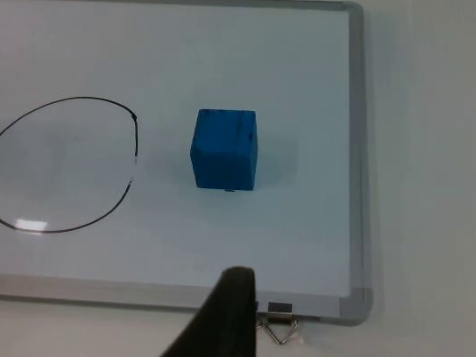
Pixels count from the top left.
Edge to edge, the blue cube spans 5.5 cm.
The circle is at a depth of 49.8 cm.
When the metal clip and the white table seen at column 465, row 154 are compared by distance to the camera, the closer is the metal clip.
